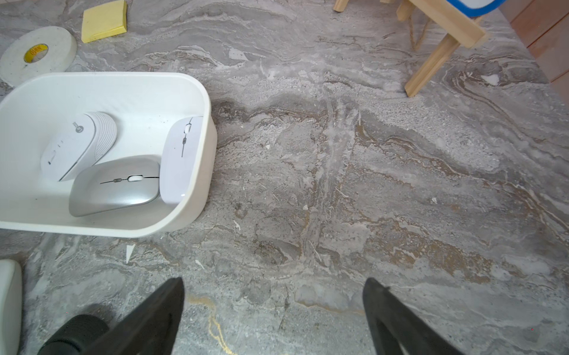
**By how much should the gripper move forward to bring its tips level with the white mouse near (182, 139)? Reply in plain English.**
It's 17.0 cm.

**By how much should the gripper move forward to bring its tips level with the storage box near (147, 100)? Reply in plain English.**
It's 21.3 cm.

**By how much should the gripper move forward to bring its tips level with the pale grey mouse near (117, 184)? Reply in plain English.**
It's 14.2 cm.

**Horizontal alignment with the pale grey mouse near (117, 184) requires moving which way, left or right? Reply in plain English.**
Pretty sure it's left.

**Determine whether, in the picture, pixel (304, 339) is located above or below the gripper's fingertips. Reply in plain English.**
Pixel (304, 339) appears below the gripper's fingertips in the picture.

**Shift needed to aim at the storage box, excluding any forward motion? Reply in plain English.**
Shift it 16.8 cm left and 5.2 cm up.

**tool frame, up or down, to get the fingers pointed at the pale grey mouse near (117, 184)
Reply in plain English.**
It's down.

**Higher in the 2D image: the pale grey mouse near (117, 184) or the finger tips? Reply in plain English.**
The pale grey mouse near (117, 184) is higher in the 2D image.

